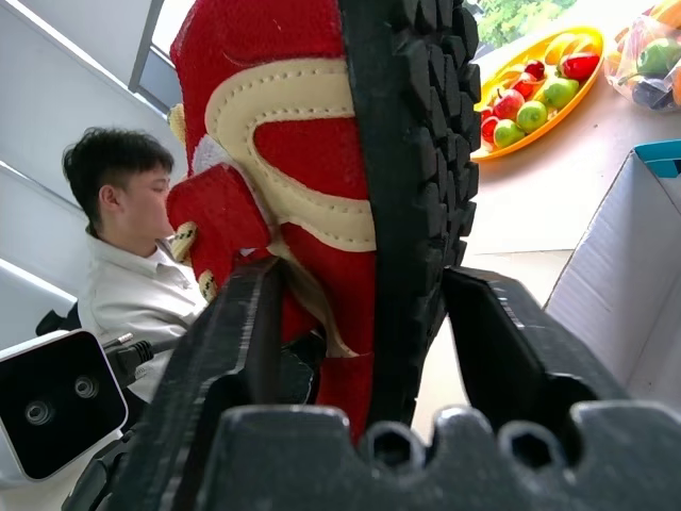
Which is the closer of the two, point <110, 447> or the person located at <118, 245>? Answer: point <110, 447>
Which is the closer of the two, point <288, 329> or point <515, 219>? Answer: point <288, 329>
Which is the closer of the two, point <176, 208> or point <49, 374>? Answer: point <176, 208>
